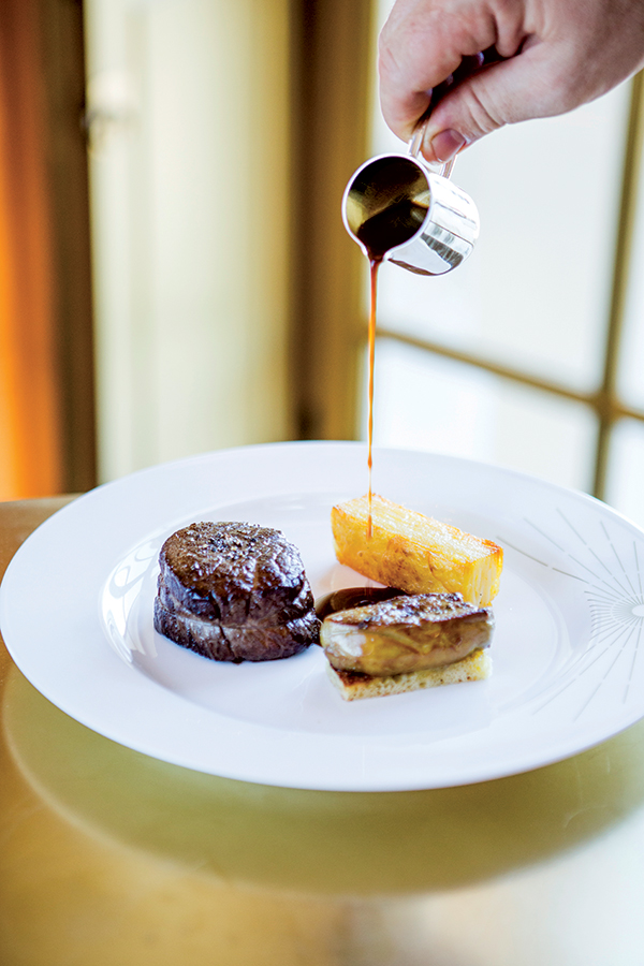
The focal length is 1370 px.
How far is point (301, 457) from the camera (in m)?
0.68
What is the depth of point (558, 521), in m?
0.62
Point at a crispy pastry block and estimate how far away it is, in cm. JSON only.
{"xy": [414, 552], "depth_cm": 58.6}
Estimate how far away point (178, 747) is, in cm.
44.8
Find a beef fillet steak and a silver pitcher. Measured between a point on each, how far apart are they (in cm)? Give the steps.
Beef fillet steak: at (234, 593), depth ≈ 53.0 cm
Silver pitcher: at (410, 213), depth ≈ 57.5 cm
Offset in the image plane ≈ 17.1 cm
Depth offset = 57.5 - 53.0 = 4.5 cm
Distance = √(offset in the image plane² + depth offset²) = √(17.1² + 4.5²) = 17.7 cm
